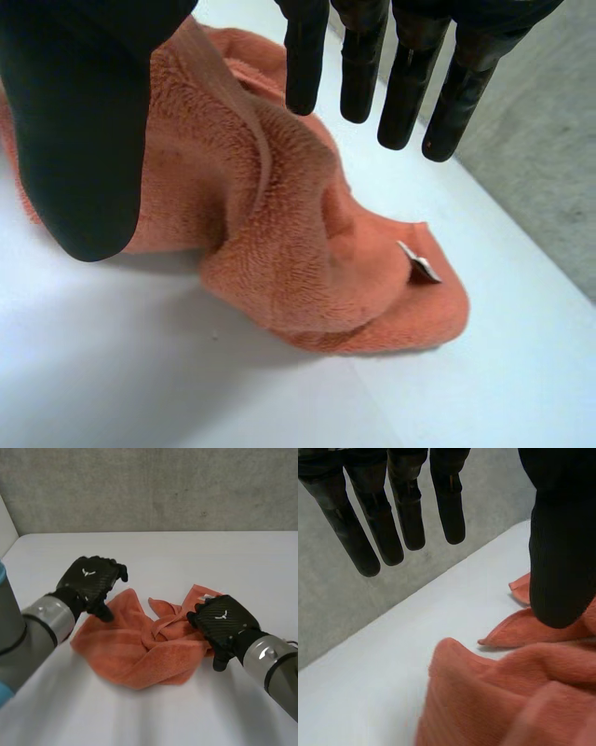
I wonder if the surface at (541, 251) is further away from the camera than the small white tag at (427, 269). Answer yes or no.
Yes
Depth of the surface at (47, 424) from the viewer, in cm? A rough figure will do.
14
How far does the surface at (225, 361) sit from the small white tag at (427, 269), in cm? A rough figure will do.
18
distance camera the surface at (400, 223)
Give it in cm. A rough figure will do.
36
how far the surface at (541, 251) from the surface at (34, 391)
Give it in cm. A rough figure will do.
70
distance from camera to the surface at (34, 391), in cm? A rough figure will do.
14
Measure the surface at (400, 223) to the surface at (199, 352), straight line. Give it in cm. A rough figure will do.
24
